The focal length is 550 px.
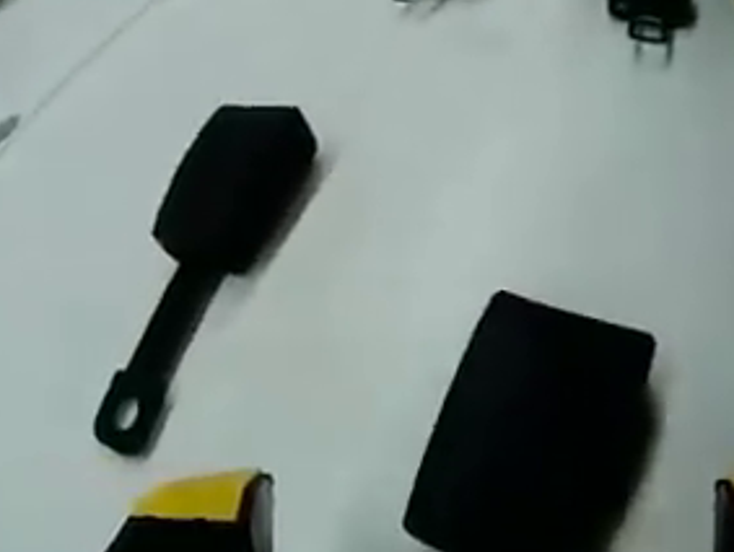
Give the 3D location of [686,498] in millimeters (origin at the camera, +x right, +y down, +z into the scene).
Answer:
(86, 67, 127)

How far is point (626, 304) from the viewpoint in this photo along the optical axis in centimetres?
16.7

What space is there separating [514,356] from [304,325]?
0.09 meters

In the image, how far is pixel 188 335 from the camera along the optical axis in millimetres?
209

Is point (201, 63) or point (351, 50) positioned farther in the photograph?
point (201, 63)

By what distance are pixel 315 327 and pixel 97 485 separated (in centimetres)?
10.8

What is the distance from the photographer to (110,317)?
0.23 metres

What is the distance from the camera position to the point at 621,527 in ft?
0.43

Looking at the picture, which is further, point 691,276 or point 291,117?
point 291,117

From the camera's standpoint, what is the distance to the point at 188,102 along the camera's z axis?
0.31 m

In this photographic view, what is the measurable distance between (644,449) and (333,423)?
96 mm

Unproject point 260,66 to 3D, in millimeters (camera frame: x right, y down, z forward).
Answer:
(-69, -125, 316)

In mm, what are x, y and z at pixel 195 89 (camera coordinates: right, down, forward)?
(-112, -112, 321)

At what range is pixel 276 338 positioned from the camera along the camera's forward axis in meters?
0.20

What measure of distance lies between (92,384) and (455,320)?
15.3 centimetres

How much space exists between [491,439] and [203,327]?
0.12 m

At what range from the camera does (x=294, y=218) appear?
0.755ft

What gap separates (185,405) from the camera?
0.19 m

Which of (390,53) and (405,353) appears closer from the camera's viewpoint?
(405,353)

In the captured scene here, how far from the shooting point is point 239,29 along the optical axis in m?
0.36

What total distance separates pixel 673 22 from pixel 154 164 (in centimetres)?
30.1

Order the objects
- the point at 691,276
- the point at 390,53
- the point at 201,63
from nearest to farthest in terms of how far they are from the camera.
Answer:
the point at 691,276 → the point at 390,53 → the point at 201,63

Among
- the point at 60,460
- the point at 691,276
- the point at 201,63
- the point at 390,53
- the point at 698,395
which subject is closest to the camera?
the point at 698,395
